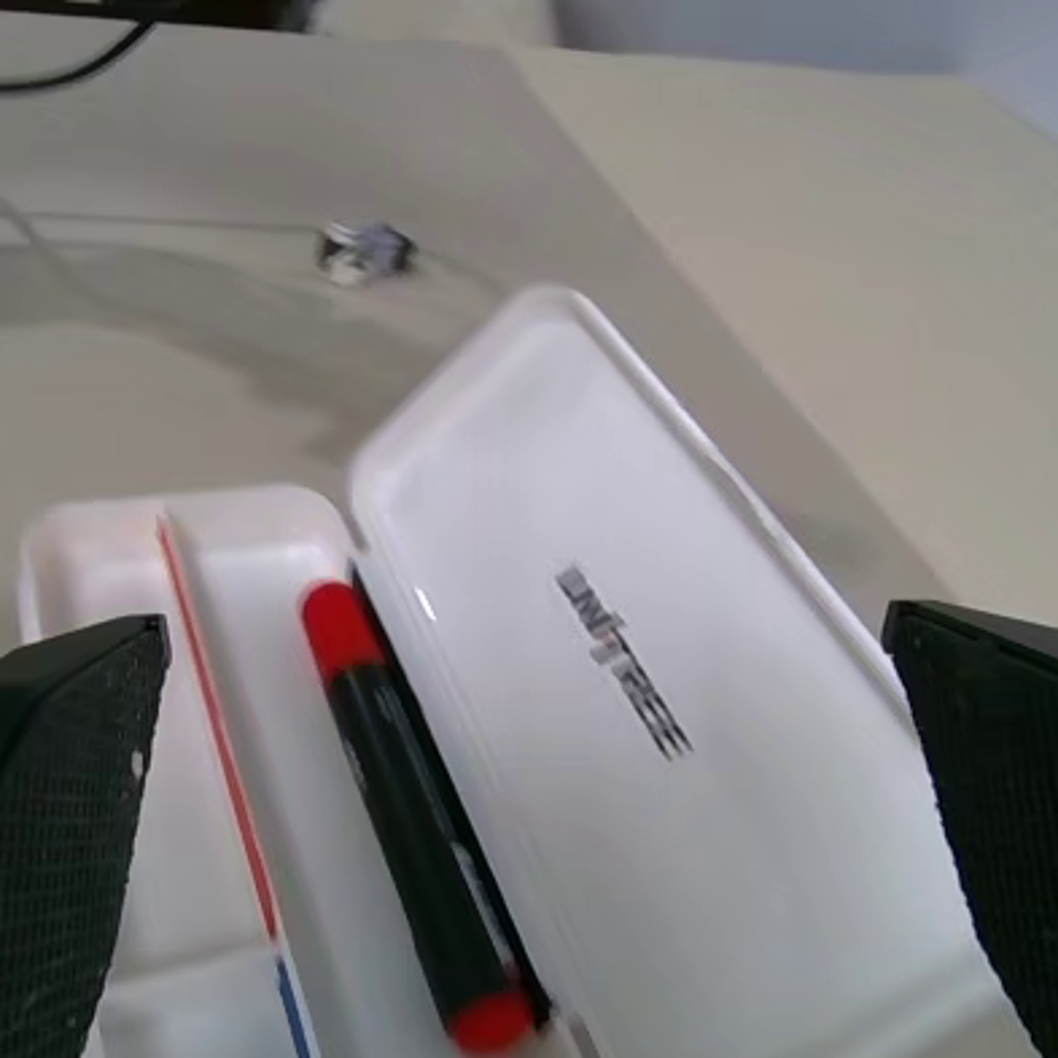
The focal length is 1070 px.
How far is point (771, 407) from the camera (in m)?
0.44
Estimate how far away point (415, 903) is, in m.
0.22
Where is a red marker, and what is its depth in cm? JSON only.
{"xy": [480, 1000], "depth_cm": 20.4}
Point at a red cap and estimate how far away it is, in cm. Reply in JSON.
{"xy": [337, 625], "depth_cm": 27.0}
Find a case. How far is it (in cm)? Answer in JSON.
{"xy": [666, 717], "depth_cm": 22.7}
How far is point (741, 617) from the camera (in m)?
0.22
